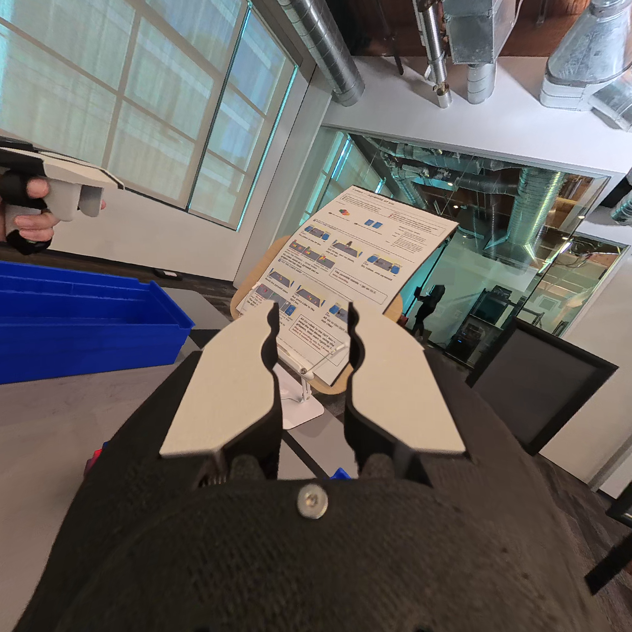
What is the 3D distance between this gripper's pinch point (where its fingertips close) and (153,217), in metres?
3.254

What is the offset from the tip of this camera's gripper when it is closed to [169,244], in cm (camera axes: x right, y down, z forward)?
(-165.0, -80.5, 284.6)

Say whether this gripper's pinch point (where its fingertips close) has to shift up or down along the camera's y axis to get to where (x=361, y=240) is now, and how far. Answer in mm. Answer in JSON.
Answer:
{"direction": "up", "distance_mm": 154}

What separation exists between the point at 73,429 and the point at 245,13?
3731 mm

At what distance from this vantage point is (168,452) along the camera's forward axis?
63 mm

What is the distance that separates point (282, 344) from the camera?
523 millimetres

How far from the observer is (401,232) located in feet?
1.837

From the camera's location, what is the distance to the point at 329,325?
1.659 feet

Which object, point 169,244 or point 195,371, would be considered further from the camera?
point 169,244

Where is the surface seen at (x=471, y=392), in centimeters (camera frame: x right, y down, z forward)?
(4.5, 2.2, 7.8)

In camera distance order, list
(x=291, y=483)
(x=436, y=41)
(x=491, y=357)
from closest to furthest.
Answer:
(x=291, y=483)
(x=491, y=357)
(x=436, y=41)

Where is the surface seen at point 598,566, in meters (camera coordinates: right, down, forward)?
(0.599, 0.532, 0.562)

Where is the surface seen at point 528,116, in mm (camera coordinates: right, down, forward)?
(1746, -1641, 2176)

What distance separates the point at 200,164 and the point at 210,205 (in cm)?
43.2

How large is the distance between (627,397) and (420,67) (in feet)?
12.999

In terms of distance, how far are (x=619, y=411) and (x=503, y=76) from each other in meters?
3.448

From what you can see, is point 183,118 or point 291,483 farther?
point 183,118

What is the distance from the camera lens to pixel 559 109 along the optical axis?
207.2 cm

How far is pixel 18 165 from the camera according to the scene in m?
0.249

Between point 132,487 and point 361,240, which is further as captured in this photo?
point 361,240

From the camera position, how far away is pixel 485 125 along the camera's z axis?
7.675 ft

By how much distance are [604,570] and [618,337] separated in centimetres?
340.8

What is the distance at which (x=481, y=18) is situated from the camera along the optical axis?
1671 millimetres

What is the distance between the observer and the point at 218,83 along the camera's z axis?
8.616 ft

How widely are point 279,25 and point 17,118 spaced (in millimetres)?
2478

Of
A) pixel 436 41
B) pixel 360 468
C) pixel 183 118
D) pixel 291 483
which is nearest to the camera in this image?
pixel 291 483

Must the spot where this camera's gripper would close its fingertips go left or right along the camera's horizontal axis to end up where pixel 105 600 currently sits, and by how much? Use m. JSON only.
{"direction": "left", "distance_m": 0.030}
